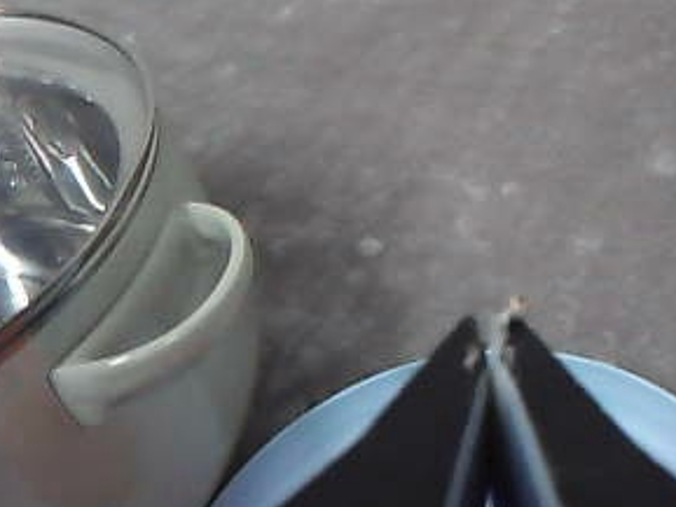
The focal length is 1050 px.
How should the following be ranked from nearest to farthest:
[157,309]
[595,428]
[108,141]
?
[595,428]
[157,309]
[108,141]

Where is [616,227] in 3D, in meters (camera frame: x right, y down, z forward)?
(0.124, -0.011, 0.461)

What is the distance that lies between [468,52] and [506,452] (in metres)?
0.50

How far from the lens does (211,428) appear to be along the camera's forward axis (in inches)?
14.55

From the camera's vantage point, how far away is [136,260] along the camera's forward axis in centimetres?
33.0

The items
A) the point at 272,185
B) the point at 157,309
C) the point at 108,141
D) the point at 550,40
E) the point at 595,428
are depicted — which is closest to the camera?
the point at 595,428

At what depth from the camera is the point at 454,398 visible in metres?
0.10

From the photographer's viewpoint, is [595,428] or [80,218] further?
[80,218]

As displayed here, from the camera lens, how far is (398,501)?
88 millimetres

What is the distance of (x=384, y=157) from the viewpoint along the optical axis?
0.54 m

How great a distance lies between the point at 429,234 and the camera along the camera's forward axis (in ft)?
1.60

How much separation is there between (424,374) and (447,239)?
37.2 cm

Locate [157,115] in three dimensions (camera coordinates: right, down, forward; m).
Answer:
(-0.059, -0.046, 0.359)

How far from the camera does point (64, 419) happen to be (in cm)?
31.5

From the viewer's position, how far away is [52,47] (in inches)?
16.50

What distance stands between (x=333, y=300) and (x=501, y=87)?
16.4 cm

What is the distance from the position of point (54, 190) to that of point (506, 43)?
0.864ft

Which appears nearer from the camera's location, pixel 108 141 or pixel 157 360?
pixel 157 360

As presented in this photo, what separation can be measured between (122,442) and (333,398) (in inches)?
3.52

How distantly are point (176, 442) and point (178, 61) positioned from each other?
349 mm

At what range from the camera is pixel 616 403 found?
372 millimetres

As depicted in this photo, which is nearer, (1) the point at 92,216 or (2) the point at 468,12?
(1) the point at 92,216

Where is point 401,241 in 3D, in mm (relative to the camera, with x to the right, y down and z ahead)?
(29, -5, 489)
